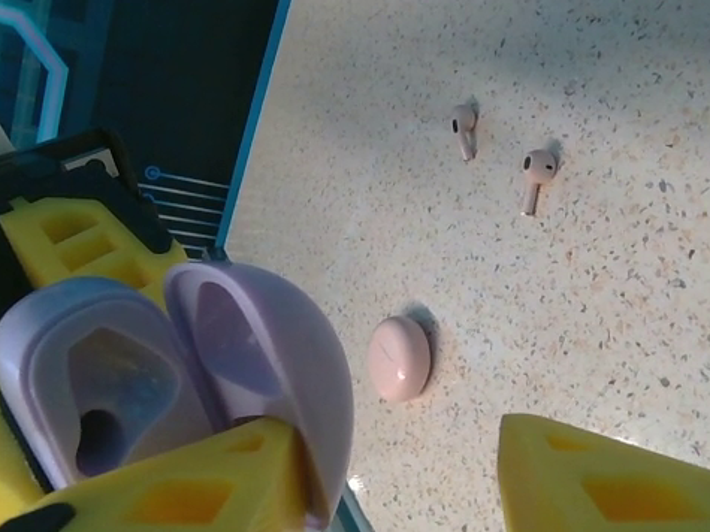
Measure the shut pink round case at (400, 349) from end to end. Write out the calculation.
Real size ≈ 4.9 cm
Edge pixels: (400, 316), (400, 402)
Size in the image = 402 - 316 = 86 px
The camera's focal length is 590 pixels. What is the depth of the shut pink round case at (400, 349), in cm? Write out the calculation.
Depth = focal length · real size / size in the image = 590 · 4.9 / 86 = 33.6 cm
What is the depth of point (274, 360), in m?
0.08
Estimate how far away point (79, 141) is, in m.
0.16
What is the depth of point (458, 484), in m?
0.30
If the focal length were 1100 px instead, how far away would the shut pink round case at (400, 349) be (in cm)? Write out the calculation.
Depth = focal length · real size / size in the image = 1100 · 4.9 / 86 = 62.7 cm
